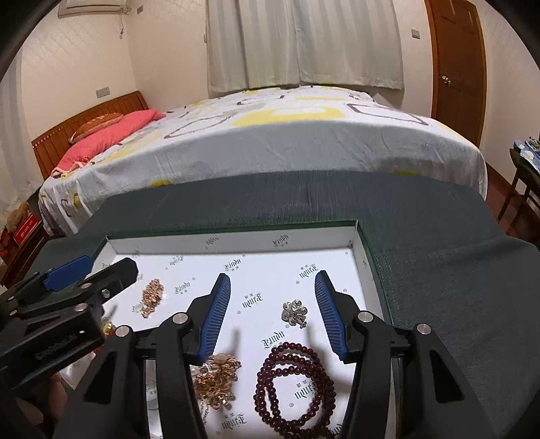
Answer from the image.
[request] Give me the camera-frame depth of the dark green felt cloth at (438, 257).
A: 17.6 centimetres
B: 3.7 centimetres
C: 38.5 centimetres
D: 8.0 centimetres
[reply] A: 17.6 centimetres
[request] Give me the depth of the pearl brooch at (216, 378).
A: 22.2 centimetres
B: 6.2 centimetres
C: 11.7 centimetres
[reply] C: 11.7 centimetres
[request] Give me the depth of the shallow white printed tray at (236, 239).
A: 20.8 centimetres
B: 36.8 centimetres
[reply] A: 20.8 centimetres
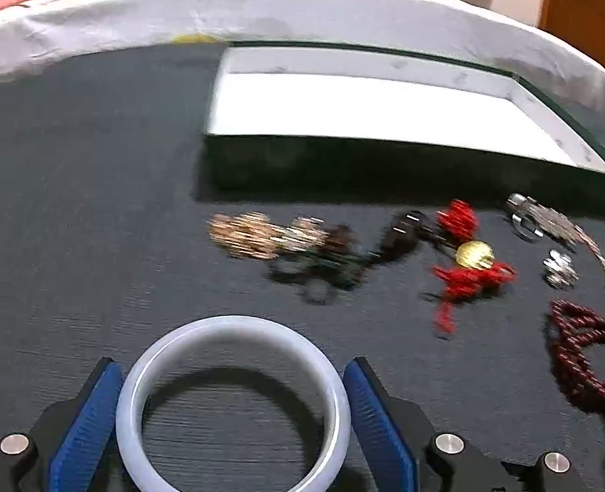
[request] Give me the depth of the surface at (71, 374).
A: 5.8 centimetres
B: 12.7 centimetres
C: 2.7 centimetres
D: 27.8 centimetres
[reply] B: 12.7 centimetres
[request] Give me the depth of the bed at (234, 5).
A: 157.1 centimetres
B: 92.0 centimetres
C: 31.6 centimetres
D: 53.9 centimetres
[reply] D: 53.9 centimetres
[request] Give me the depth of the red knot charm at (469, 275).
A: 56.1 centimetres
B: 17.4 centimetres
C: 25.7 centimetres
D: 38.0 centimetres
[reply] B: 17.4 centimetres
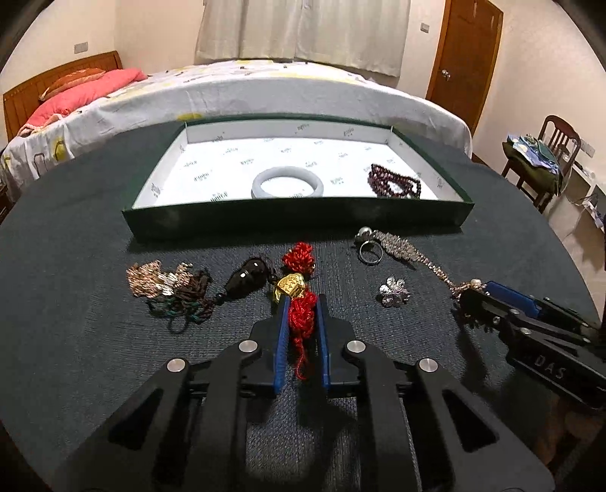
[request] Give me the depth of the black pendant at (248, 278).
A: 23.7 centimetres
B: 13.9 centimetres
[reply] B: 13.9 centimetres
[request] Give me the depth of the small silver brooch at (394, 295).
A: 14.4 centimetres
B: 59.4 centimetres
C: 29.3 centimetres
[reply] A: 14.4 centimetres
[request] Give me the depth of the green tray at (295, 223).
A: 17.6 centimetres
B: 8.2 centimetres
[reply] A: 17.6 centimetres
